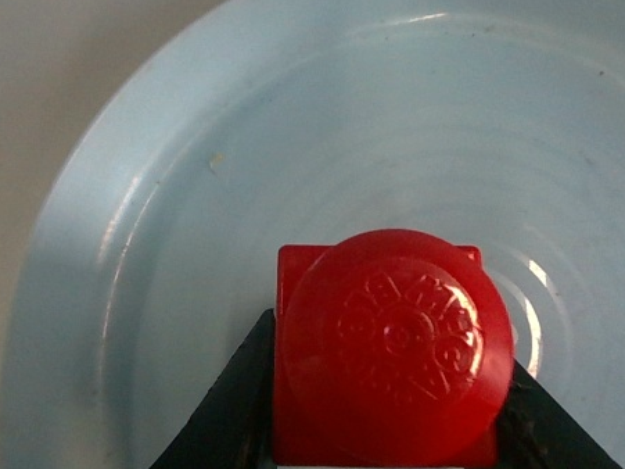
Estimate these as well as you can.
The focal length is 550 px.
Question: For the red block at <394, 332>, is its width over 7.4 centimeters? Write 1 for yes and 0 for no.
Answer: 0

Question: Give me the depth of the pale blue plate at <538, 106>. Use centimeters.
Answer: Roughly 14 centimeters.

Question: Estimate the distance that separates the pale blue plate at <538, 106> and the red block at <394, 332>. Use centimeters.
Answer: Roughly 9 centimeters.

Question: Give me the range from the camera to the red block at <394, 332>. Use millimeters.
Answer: Roughly 67 millimeters.

